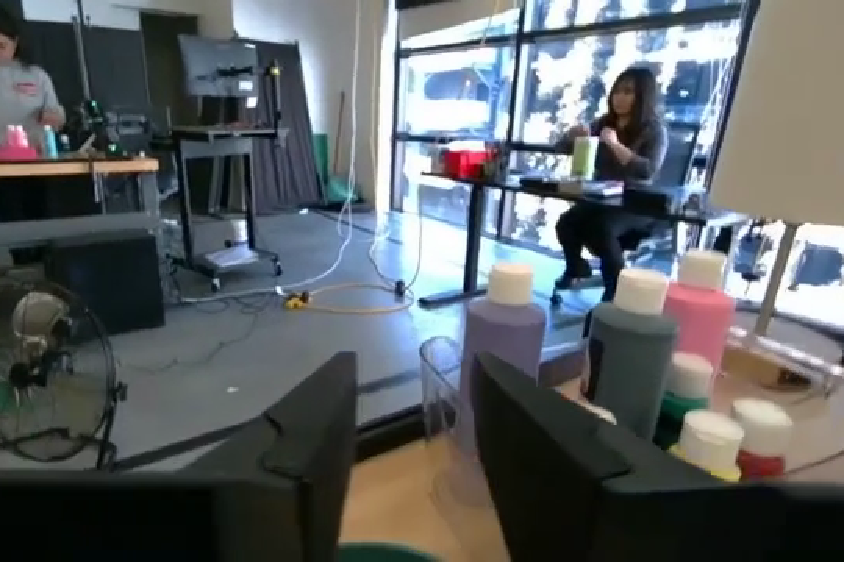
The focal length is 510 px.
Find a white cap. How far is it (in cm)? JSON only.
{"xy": [644, 283], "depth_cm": 29.9}
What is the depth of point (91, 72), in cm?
409.0
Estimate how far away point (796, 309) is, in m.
0.68
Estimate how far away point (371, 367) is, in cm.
227.6
